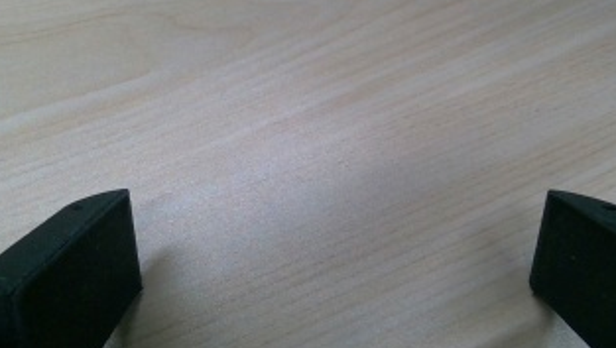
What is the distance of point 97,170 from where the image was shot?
15.4 centimetres

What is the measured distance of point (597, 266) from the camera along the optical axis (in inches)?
3.39

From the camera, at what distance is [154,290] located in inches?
5.29

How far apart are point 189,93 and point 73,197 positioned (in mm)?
59

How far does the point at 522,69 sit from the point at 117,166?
169mm

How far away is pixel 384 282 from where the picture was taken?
5.45 inches

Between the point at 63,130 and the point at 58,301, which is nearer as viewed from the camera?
the point at 58,301

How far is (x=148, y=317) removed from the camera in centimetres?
13.0

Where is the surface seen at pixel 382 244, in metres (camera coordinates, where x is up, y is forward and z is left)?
(-0.024, 0.145, -0.025)

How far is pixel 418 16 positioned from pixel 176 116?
11.7 centimetres

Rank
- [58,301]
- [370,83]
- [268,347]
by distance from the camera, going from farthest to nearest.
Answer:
1. [370,83]
2. [268,347]
3. [58,301]

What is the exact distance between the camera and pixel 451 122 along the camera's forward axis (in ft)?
0.558

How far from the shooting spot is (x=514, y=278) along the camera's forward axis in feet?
0.462

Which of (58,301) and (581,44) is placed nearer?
(58,301)

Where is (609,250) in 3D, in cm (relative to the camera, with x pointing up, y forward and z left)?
(-1.5, 8.3, -5.8)

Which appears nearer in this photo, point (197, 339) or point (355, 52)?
point (197, 339)

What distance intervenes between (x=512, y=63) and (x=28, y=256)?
0.616 feet

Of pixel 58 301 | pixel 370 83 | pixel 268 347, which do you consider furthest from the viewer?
pixel 370 83

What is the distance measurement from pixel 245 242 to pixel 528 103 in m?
0.127

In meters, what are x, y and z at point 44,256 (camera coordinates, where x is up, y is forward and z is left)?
(-0.014, 0.069, 0.044)

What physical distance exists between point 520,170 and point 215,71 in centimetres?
12.6

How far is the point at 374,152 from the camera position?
0.162 meters

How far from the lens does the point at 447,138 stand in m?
0.166
